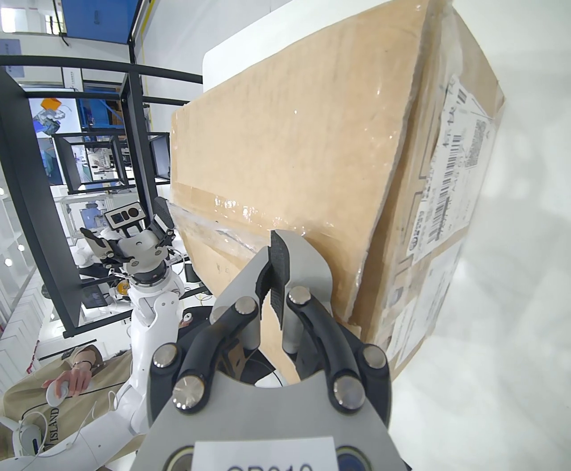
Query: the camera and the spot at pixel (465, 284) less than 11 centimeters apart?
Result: no
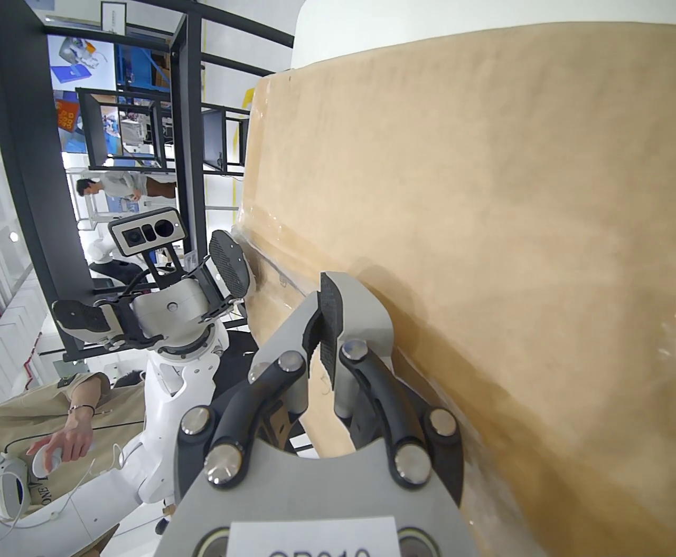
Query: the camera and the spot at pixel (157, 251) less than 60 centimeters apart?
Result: yes
